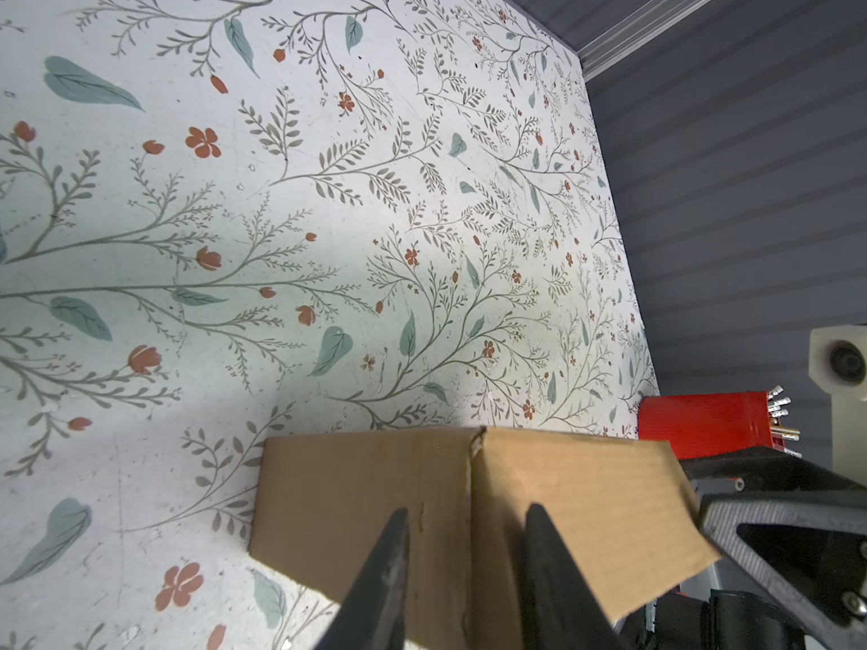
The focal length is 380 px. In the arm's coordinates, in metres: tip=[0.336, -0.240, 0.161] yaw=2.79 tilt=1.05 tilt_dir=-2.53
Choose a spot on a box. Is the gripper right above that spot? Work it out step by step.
Box: pixel (368, 500)
Going straight down, the gripper lands at: (462, 531)
Offset right in the picture ≈ 0.004 m
Offset up in the picture ≈ 0.003 m
Picture right, in the arm's axes = (cos(yaw), sin(yaw)) = (cos(2.79), sin(2.79)) = (-0.939, 0.344)
Picture up, in the arm's axes = (-sin(yaw), cos(yaw)) = (-0.344, -0.939)
Move = offset right * picture right + offset up * picture up = 0.004 * (-0.939, 0.344) + 0.003 * (-0.344, -0.939) = (-0.005, -0.001) m
Target = tip + move = (0.336, -0.240) + (-0.005, -0.001) = (0.331, -0.241) m
Length of the move = sqrt((-0.005)^2 + (-0.001)^2) = 0.005 m
Lined up (within 0.02 m)? 0.005 < 0.02, so yes
